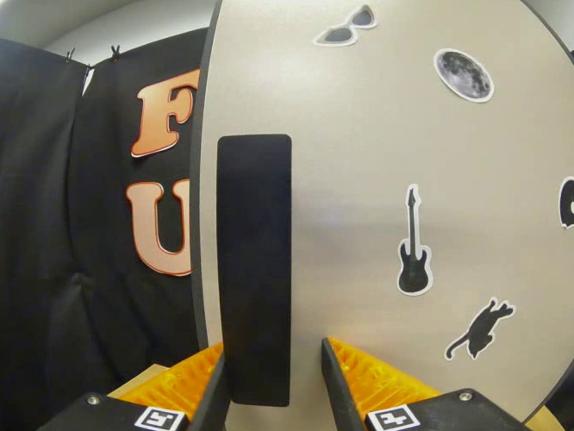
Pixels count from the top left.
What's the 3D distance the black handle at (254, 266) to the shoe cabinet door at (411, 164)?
About 102 millimetres

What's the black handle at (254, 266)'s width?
About 32 millimetres

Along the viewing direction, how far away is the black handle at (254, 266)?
About 123 millimetres

